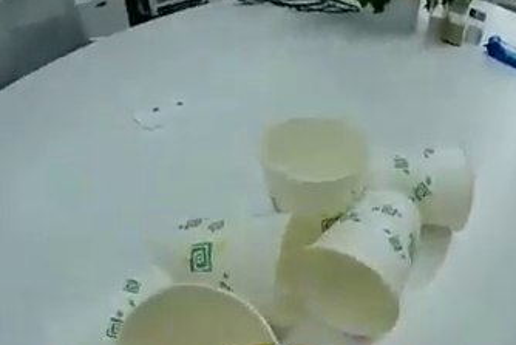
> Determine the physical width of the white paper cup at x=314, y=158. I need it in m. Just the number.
0.064
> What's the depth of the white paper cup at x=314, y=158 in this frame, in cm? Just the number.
20.4
